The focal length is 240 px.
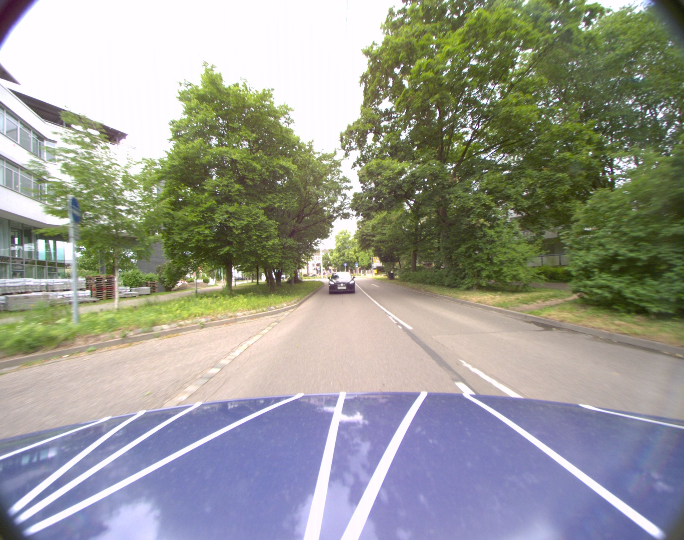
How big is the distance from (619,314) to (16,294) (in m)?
24.0

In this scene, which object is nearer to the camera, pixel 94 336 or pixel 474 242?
pixel 94 336

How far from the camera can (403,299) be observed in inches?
535

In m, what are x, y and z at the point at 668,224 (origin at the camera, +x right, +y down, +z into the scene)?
(7.01, -1.03, 5.18)

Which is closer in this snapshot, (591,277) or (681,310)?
(681,310)

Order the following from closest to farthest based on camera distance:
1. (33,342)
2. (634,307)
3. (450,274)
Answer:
(33,342)
(634,307)
(450,274)

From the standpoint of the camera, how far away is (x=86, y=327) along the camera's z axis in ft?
18.3

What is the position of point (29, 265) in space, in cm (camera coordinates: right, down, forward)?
(-2525, -55, 1931)

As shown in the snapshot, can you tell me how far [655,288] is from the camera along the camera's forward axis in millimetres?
5450

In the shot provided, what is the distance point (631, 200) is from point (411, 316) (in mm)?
5950

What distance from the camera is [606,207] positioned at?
19.4ft

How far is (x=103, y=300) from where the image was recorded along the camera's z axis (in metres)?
16.3

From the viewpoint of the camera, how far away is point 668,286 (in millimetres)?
5247

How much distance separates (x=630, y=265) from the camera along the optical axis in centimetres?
545

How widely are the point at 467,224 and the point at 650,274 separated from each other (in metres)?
5.38

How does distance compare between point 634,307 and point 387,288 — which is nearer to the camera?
point 634,307

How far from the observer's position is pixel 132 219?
7885mm

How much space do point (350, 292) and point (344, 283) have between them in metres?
1.41

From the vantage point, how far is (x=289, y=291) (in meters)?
18.9

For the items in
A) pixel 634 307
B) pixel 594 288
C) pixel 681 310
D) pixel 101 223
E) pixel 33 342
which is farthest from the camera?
pixel 101 223

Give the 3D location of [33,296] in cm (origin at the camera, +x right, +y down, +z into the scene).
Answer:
(-1638, 124, 1269)

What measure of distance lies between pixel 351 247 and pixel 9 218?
58277 millimetres

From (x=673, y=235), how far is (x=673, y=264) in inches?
22.7
